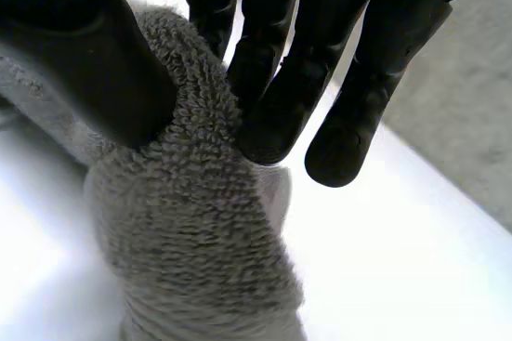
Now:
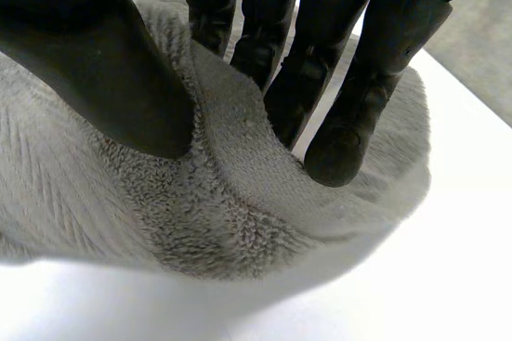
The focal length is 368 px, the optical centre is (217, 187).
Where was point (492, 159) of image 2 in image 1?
[425, 199]
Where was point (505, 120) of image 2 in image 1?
[432, 163]
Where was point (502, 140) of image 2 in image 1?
[431, 182]
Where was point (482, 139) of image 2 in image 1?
[417, 183]
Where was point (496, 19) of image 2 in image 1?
[415, 88]
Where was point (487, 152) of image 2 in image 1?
[421, 194]
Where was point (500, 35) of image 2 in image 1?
[419, 100]
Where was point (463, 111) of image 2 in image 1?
[400, 160]
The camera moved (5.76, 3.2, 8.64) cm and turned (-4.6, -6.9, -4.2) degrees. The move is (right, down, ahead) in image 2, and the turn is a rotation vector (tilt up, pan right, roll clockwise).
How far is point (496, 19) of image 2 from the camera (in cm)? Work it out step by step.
In image 1: (415, 88)
Lens distortion: small
With the camera's turn undone = (415, 88) rotated by (4.6, 6.9, 4.2) degrees = (491, 64)
Disparity in y = 64 - 19 = 45 px
Pixels from centre = 64 - 187 = -123 px
Depth = (focal length * move down - pixels from centre * move ahead) / disparity = (368 * 3.2 - (-123) * 8.64) / 45 = (1177.6 - (-1062.72)) / 45 = 2240.32 / 45 = 49.8 cm
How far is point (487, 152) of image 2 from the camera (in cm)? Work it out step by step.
In image 1: (421, 194)
Lens distortion: small
With the camera's turn undone = (421, 194) rotated by (4.6, 6.9, 4.2) degrees = (483, 182)
Disparity in y = 182 - 152 = 30 px
Pixels from centre = 182 - 187 = -5 px
Depth = (focal length * move down - pixels from centre * move ahead) / disparity = (368 * 3.2 - (-5) * 8.64) / 30 = (1177.6 - (-43.2)) / 30 = 1220.8 / 30 = 40.7 cm
